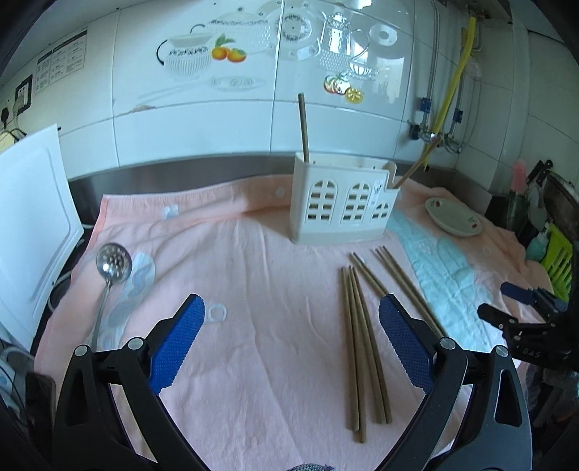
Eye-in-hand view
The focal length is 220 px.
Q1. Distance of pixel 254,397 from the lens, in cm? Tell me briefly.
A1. The depth of pixel 254,397 is 17.4 centimeters.

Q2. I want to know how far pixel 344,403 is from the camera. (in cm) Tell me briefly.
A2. Pixel 344,403 appears at a camera distance of 17.4 centimeters.

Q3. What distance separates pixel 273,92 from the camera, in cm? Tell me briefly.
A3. Looking through the camera, pixel 273,92 is about 36.6 centimeters away.

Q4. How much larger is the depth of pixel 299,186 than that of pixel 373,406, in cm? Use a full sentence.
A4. The distance from the camera to pixel 299,186 minus the distance to pixel 373,406 comes out to 16.3 centimeters.

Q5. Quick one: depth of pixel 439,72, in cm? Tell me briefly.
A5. The distance from the camera to pixel 439,72 is 39.4 centimeters.

